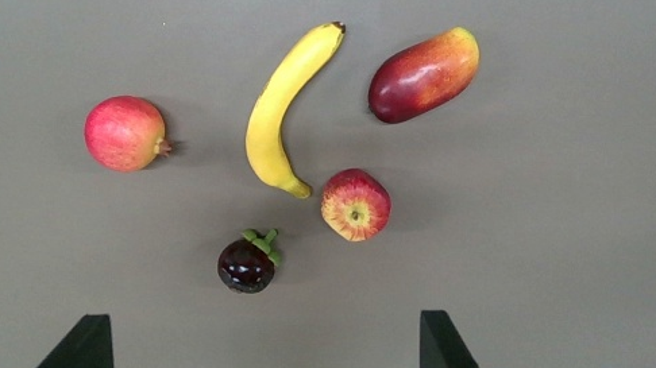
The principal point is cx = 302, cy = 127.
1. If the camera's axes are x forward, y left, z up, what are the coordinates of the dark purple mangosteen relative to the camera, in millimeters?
(548, 57, -143)
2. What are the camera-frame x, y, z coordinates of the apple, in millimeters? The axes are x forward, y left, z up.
(517, -51, -77)
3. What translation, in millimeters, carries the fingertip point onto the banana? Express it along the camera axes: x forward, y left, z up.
(364, 15, 74)
